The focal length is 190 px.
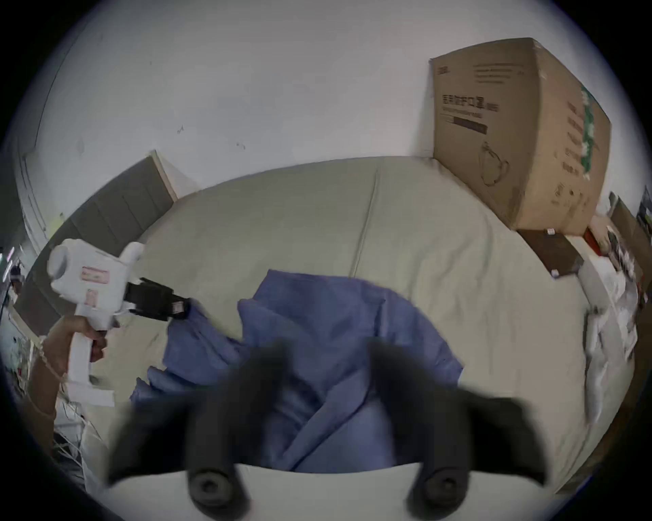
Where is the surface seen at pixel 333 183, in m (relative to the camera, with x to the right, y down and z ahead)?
(0.024, -0.249, 0.586)

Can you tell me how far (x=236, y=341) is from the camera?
241mm

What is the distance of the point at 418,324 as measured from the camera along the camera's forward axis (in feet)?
0.718

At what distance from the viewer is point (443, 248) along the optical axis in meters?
0.315

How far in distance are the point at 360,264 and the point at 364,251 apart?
0.108 ft

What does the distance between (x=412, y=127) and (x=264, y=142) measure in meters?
0.685

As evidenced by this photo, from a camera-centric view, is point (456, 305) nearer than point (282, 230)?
Yes

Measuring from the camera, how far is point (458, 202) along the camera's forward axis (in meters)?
0.424

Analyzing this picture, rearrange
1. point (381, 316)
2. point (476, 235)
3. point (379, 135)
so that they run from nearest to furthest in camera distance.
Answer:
point (381, 316)
point (476, 235)
point (379, 135)

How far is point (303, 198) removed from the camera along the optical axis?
0.536 m

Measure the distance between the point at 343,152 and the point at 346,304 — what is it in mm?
774

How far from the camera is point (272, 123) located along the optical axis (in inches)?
27.82

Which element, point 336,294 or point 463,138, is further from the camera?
point 463,138

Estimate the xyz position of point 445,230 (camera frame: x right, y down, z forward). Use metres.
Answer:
(0.249, -0.064, 0.349)

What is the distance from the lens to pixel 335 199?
1.627 feet

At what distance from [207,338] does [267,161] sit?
2.813ft

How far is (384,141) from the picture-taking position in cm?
73.7

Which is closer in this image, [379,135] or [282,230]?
[282,230]

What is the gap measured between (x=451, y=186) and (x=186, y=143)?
4.066 feet

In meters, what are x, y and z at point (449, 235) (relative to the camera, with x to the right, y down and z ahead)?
(0.250, -0.052, 0.338)

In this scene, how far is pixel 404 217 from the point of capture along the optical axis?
15.62 inches

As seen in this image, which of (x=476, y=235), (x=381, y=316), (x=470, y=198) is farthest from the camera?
(x=470, y=198)

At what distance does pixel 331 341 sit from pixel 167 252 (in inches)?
22.51
